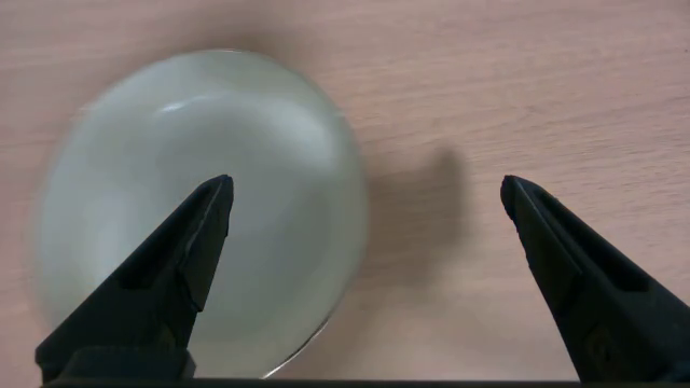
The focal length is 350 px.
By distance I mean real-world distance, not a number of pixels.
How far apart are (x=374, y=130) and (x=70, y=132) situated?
0.19m

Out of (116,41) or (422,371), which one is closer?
(422,371)

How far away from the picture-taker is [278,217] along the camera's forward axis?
0.584 ft

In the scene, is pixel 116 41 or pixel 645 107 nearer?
pixel 645 107

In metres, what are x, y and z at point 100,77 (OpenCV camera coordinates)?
(-0.162, -0.077, 0.232)

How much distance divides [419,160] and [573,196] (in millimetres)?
72

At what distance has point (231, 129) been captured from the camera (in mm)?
198

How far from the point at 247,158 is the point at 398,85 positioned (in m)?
0.09

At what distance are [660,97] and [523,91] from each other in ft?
0.20

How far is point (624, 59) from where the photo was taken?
179 mm

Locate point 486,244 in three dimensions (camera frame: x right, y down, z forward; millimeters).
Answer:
(65, 24, 161)

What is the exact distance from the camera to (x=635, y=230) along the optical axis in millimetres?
153

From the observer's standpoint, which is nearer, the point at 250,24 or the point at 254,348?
the point at 254,348

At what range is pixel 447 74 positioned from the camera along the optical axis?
19.2cm

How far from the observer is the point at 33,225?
0.20 metres

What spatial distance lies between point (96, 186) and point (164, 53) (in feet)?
0.32

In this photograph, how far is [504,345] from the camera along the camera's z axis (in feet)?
0.48

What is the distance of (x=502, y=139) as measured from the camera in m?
0.17

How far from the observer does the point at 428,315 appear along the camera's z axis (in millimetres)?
155

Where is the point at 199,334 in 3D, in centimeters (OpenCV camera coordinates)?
(-6.9, 6.8, 16.7)

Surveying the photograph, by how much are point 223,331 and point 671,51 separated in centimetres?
26.1
